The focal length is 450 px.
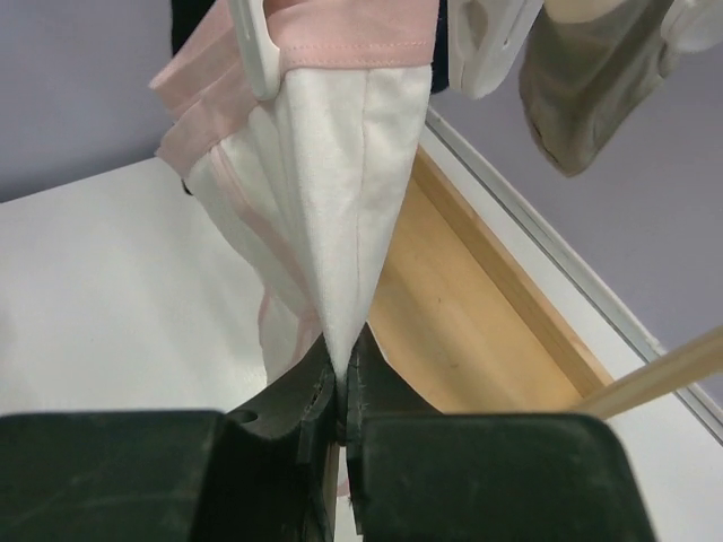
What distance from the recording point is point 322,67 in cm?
10.7

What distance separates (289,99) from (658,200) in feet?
1.877

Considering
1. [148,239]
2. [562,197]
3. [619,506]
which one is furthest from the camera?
[562,197]

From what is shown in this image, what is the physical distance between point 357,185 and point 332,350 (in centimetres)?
4.2

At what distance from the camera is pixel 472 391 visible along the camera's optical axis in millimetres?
535

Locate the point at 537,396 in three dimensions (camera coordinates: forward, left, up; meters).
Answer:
(0.540, -0.211, -0.149)

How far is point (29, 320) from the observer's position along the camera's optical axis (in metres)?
0.519

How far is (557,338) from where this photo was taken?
1.803 feet

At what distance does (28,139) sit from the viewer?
22.56 inches

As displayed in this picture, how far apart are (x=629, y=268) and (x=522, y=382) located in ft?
0.756

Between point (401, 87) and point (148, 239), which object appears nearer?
point (401, 87)

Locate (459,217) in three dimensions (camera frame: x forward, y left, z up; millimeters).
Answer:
(637, -136, 81)

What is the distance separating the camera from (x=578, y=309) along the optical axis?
0.625 meters

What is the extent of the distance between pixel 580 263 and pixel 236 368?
1.684ft

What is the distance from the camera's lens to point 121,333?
524 millimetres

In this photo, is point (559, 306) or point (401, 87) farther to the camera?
point (559, 306)

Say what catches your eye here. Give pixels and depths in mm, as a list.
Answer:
- cloth (340, 192): 112 mm

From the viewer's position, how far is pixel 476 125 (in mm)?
751
